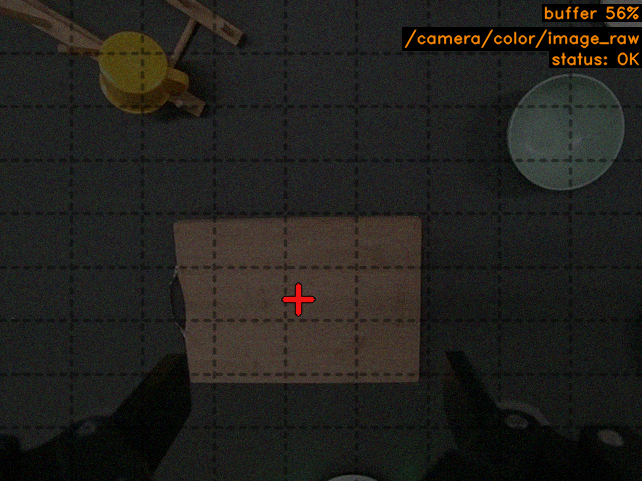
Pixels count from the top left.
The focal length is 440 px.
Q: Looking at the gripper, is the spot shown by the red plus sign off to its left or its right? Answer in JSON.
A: {"value": "left"}
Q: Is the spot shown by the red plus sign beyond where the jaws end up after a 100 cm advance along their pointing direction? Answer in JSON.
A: {"value": false}
